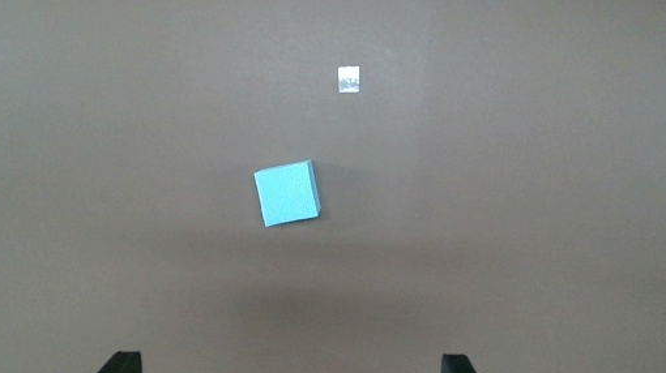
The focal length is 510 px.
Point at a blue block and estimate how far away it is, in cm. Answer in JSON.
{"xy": [287, 192], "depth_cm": 54.5}
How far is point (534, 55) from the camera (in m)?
0.58
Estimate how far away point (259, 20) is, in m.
0.58
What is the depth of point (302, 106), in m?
0.59
